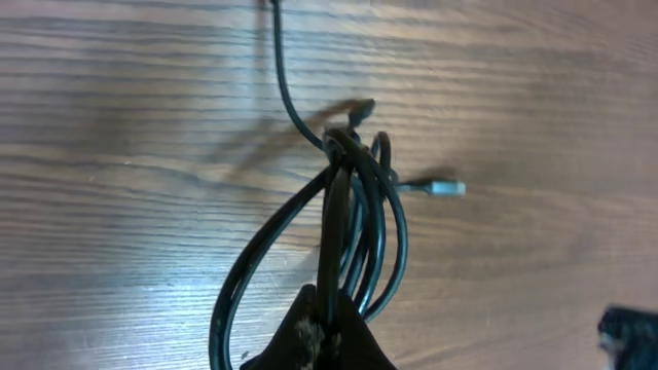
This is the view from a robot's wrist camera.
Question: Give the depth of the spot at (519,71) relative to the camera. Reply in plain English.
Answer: The spot at (519,71) lies at roughly 25.1 cm from the camera.

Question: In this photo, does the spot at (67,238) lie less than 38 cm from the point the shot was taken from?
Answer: Yes

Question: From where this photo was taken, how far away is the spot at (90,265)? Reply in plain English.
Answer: The estimated depth of the spot at (90,265) from the camera is 19.2 cm.

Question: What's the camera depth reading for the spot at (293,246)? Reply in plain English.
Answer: From where the picture was taken, the spot at (293,246) is about 23.3 cm away.

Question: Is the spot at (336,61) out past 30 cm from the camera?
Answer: No

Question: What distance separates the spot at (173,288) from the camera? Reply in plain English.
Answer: The camera is separated from the spot at (173,288) by 21.3 cm.

